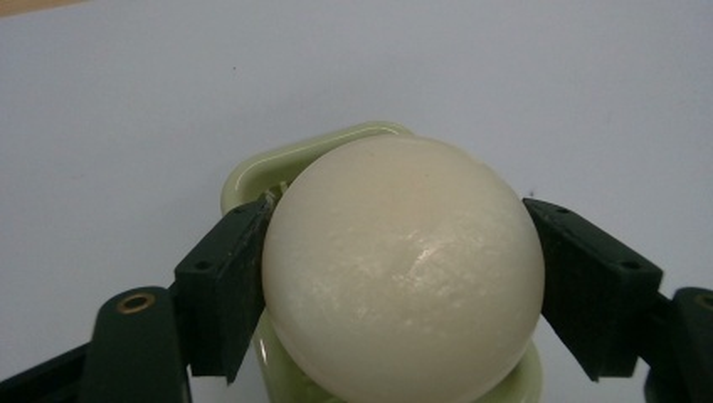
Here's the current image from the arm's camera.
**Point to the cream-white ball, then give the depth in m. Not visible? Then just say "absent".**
(404, 269), 0.071 metres

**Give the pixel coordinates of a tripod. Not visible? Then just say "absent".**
absent

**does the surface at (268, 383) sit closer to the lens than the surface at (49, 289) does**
Yes.

